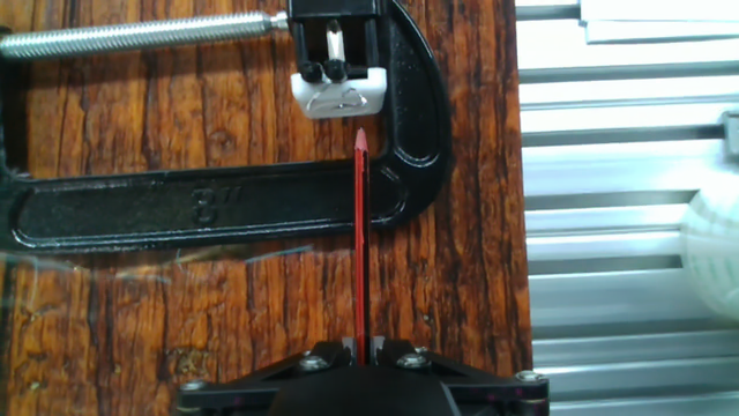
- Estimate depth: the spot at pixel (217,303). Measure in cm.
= 32.1
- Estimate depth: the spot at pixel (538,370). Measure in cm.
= 32.5
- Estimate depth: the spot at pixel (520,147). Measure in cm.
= 32.7
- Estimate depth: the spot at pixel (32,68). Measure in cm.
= 32.3
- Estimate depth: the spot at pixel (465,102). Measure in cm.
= 32.7
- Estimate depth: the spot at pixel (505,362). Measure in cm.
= 32.3
